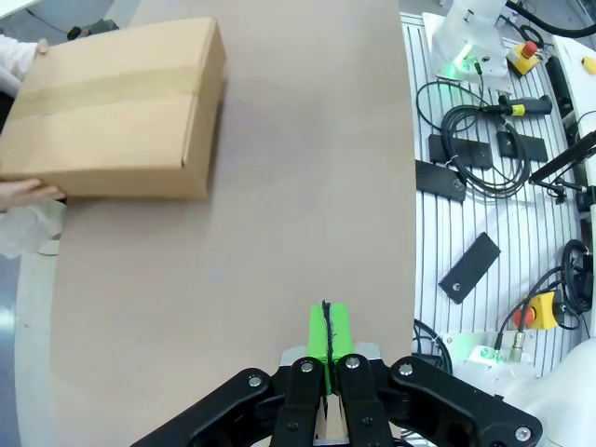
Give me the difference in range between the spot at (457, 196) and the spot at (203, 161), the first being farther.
Roughly 21.2 centimeters
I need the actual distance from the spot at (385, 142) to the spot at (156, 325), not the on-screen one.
Roughly 45.7 centimeters
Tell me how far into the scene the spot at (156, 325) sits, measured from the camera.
Roughly 46.5 centimeters
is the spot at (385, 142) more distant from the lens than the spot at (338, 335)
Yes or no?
Yes
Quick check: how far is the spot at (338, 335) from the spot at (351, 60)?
Roughly 56.3 centimeters
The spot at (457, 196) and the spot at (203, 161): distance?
Roughly 50.2 centimeters
